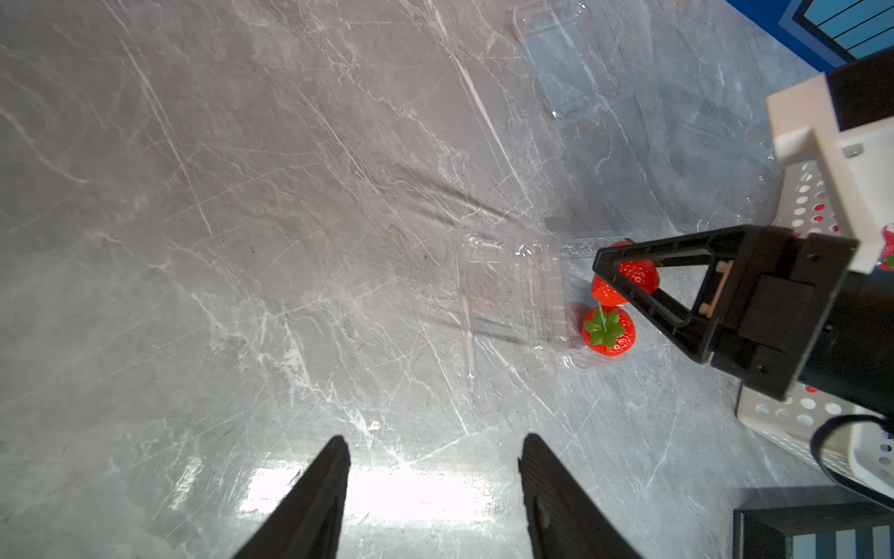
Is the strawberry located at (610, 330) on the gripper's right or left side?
right
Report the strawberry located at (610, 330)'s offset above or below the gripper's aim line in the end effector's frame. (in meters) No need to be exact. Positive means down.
0.06
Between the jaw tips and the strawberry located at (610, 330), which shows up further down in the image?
the jaw tips
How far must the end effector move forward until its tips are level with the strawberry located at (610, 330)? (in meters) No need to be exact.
0.14
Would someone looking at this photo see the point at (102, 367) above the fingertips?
yes
